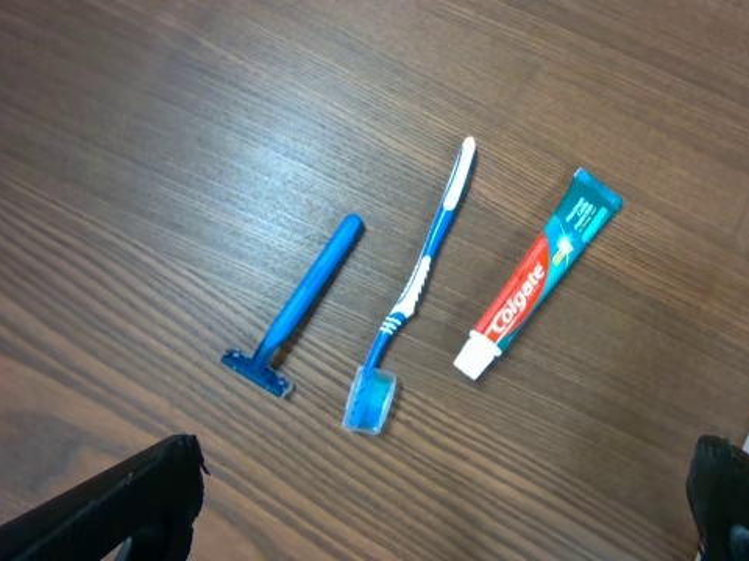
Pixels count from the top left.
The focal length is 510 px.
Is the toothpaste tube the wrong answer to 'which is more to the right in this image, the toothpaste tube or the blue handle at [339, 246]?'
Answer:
No
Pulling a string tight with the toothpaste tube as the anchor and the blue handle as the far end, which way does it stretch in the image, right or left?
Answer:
Left
